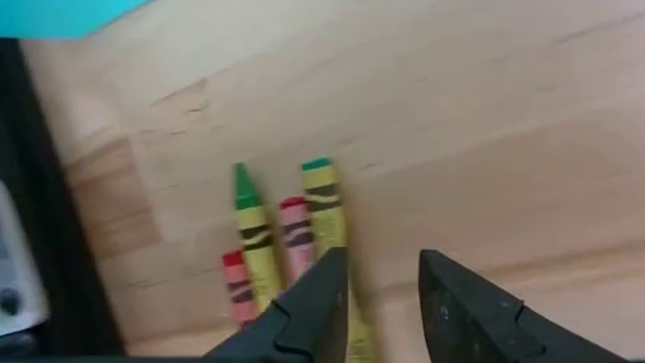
Q1. what is distance of the point at <495, 173> to the camera
A rough figure will do. Tell me briefly.
A1. Depth: 0.11 m.

Q2. The point at <215, 194> closer than the point at <475, 173>?
A2. no

Q3. Say how far the point at <215, 194> is from the point at <495, 173>. A rough figure will do. Tell me briefly.
A3. Best guess: 0.08 m.

Q4. which of the point at <231, 16> and the point at <614, 8> does the camera see from farther away
Answer in a sentence.
A4. My answer is the point at <231, 16>.

